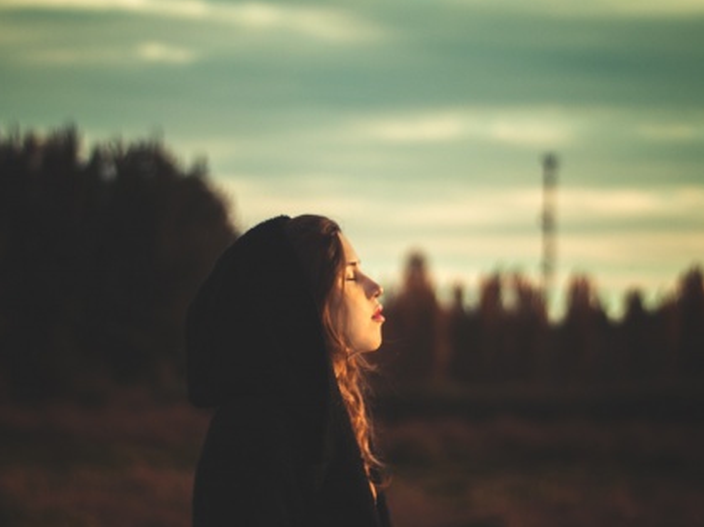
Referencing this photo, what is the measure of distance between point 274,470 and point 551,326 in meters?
48.9

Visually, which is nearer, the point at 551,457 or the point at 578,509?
the point at 578,509

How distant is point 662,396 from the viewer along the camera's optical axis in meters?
37.5

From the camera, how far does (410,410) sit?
128 ft

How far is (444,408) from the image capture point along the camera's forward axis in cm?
3920

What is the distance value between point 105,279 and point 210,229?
613 cm

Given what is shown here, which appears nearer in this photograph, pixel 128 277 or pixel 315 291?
pixel 315 291

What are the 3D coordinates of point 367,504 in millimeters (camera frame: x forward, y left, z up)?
(2770, -34, -537)

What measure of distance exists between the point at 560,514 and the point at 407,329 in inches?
1298

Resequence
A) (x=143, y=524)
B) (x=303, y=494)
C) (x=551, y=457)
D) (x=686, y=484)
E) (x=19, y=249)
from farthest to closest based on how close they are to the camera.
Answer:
1. (x=19, y=249)
2. (x=551, y=457)
3. (x=686, y=484)
4. (x=143, y=524)
5. (x=303, y=494)

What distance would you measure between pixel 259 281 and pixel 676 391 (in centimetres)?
3654

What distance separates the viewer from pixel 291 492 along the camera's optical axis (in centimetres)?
263

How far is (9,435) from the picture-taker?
2795cm

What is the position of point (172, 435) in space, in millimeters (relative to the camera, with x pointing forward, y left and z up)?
(30445, 4408, -4222)

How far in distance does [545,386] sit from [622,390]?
667 cm

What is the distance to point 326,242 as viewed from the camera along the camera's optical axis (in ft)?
9.44

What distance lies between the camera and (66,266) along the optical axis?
46.7 metres

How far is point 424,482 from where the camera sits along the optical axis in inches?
942

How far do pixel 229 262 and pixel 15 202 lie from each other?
1843 inches

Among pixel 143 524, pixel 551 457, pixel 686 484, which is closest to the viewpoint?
pixel 143 524

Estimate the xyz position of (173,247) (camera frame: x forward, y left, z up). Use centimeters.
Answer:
(4823, 689, 62)

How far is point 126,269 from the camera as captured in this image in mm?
48112

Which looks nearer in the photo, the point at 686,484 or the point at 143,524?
the point at 143,524
